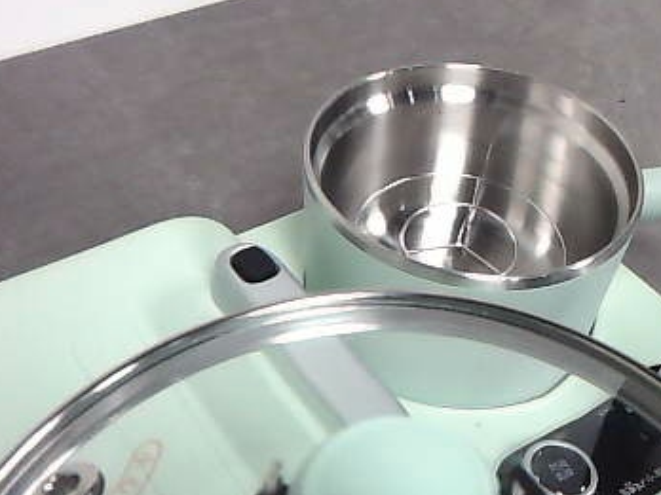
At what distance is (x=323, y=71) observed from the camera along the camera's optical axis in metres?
0.70

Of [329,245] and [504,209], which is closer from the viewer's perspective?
[329,245]

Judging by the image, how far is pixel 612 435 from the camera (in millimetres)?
382

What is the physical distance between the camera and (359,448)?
0.12 meters

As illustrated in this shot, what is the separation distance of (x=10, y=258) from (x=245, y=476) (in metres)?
0.27

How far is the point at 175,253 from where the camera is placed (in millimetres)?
426

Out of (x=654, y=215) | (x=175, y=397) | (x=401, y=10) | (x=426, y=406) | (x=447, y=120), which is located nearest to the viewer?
(x=175, y=397)

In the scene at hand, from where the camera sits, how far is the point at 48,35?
27.88 inches

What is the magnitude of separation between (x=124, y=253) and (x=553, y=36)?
47.2 centimetres

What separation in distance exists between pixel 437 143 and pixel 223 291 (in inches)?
5.93

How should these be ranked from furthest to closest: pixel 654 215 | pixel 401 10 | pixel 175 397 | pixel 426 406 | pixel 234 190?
1. pixel 401 10
2. pixel 234 190
3. pixel 654 215
4. pixel 426 406
5. pixel 175 397

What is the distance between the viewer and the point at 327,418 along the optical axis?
1.170 feet

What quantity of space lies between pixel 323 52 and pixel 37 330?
40.1 centimetres

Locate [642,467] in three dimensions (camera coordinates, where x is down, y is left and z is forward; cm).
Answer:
(9.8, -13.9, 37.2)

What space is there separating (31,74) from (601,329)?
47.4cm

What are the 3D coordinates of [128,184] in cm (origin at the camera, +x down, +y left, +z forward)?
(-4.1, 13.4, 59.3)

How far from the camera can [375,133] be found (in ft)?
1.46

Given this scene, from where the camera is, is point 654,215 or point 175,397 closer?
point 175,397

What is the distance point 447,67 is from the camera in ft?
1.47

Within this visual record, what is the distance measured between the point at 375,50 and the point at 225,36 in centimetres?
12.4

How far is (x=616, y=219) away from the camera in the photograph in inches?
15.61

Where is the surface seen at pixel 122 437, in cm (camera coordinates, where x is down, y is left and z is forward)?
(7.6, 8.3, 35.0)

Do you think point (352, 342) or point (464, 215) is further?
point (464, 215)
